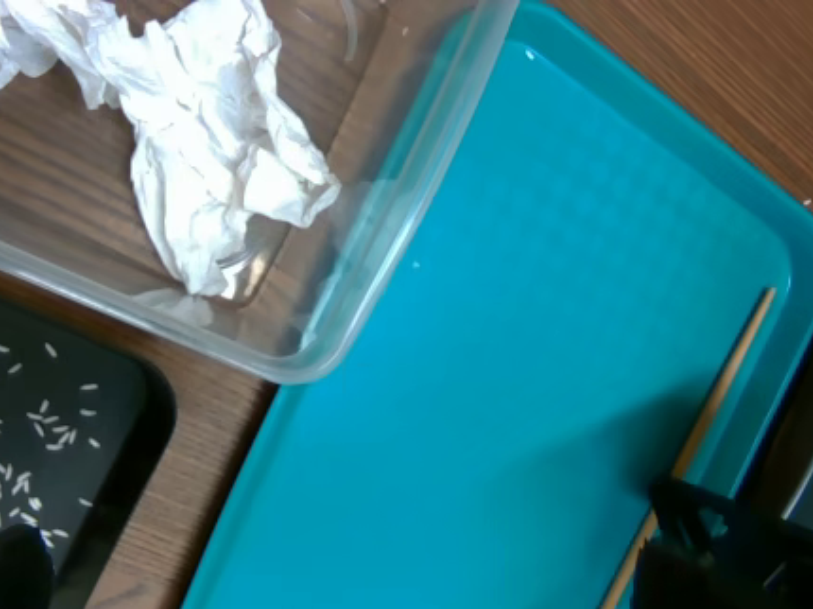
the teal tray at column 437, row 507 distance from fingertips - 251 millimetres
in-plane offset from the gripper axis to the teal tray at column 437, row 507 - right: 51 millimetres / down: 156 millimetres
